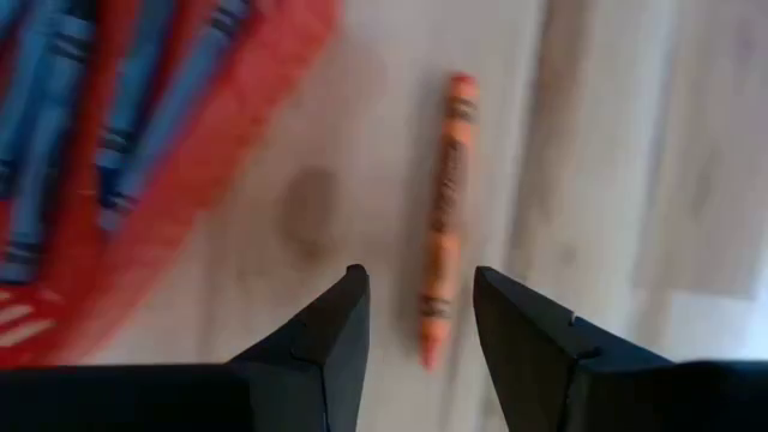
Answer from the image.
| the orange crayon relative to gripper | right: 0.6 centimeters; up: 0.5 centimeters; forward: 1.3 centimeters |
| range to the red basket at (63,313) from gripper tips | 11.0 centimeters |
